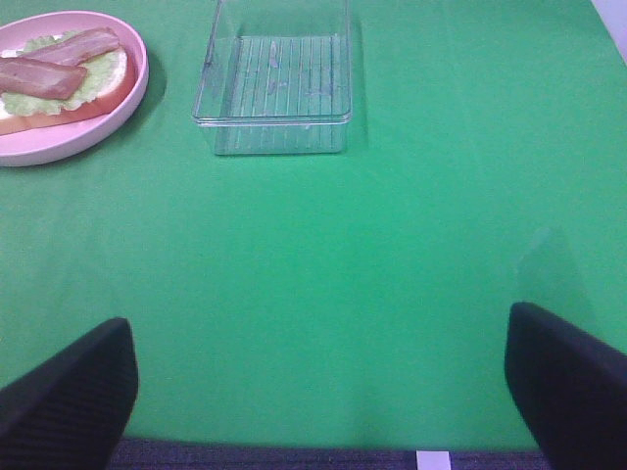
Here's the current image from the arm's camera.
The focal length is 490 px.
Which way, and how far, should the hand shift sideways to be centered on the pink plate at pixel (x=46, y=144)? Left 0.24 metres.
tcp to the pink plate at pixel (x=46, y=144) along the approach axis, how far 0.35 metres.
